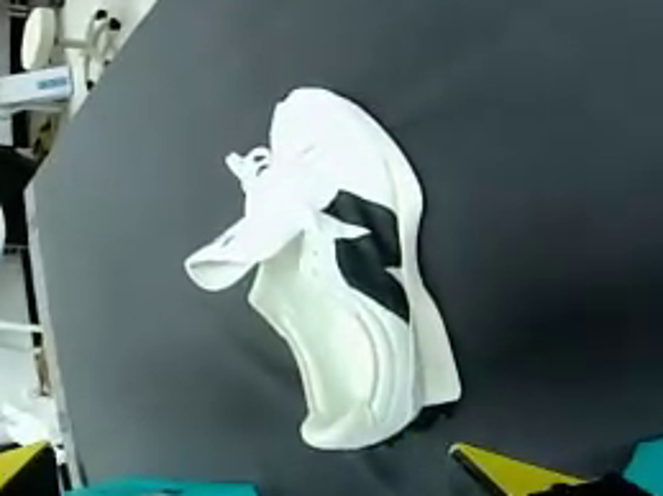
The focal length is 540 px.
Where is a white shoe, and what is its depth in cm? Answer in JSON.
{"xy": [336, 198], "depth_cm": 39.4}
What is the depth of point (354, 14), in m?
0.45
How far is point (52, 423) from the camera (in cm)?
248.8
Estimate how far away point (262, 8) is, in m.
0.55
